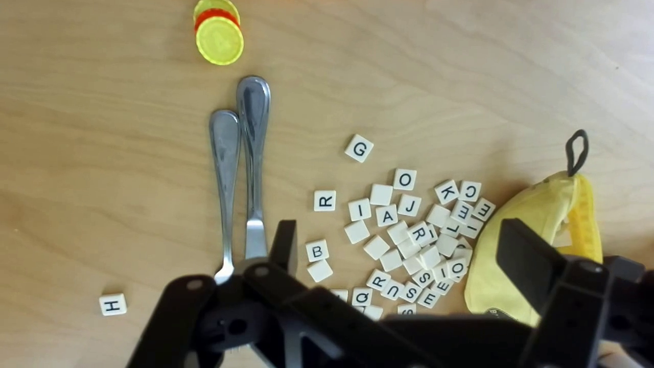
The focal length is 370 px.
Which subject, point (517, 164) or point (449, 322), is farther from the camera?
point (517, 164)

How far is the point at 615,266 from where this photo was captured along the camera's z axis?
1.223ft

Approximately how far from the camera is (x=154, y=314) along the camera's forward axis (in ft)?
0.31

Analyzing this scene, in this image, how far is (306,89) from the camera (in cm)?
29.9

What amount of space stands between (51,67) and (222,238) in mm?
178

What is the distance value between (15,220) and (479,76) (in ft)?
1.29

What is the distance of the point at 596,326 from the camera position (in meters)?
0.08

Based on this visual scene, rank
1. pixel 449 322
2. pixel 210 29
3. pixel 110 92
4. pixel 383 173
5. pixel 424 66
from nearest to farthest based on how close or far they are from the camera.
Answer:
pixel 449 322 < pixel 210 29 < pixel 110 92 < pixel 424 66 < pixel 383 173

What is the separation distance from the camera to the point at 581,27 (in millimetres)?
316

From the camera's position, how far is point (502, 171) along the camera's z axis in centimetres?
34.9

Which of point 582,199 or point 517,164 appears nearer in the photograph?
point 582,199

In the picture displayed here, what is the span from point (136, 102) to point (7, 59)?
0.09 metres

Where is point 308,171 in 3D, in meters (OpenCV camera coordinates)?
(-0.018, -0.013, 0.321)

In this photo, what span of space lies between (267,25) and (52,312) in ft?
1.00

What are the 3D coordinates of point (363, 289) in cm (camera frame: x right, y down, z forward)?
(3.2, 9.9, 36.3)

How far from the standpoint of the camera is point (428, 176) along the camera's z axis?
13.38 inches

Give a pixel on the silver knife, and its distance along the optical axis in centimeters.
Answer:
[252, 122], 29.6 centimeters

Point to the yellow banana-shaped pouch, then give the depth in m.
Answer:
(534, 205), 0.325 m

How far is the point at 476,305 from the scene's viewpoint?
0.38 m

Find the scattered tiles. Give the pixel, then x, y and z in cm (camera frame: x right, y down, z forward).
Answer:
(429, 256), at (9.5, 6.6, 35.4)

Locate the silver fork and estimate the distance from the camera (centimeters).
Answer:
(225,147), 30.0 centimeters
